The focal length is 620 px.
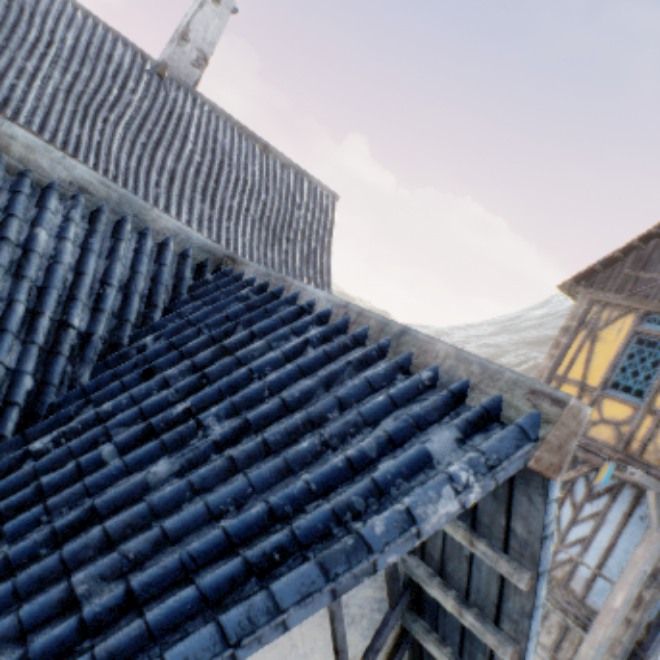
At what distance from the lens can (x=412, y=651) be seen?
3.94m

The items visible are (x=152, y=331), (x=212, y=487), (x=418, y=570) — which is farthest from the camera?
(x=152, y=331)

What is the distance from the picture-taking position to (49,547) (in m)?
2.50

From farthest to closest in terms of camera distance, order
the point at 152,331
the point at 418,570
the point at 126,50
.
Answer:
1. the point at 126,50
2. the point at 152,331
3. the point at 418,570

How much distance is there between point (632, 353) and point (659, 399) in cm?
115

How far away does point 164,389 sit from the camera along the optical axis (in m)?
3.40

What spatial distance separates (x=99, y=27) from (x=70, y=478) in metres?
12.6

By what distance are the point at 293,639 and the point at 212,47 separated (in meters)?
14.2

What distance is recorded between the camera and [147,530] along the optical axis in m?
2.49

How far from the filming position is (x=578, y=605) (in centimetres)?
1369

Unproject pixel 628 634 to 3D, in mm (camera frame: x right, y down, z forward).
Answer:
(5273, 5493, 12439)

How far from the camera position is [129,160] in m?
11.9

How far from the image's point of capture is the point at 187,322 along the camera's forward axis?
403 cm

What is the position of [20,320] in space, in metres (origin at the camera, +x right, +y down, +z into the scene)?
(-1.88, -0.06, 3.49)

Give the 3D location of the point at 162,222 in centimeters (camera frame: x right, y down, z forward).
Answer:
(-129, -83, 451)

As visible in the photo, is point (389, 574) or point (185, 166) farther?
point (185, 166)

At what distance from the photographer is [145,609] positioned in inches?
84.5

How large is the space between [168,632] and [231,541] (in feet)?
1.30

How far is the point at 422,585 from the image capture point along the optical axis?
3.55 m

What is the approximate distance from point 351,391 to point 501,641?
137cm

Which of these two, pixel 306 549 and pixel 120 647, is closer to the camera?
pixel 120 647

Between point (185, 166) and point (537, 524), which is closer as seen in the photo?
point (537, 524)

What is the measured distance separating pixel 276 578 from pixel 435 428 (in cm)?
94
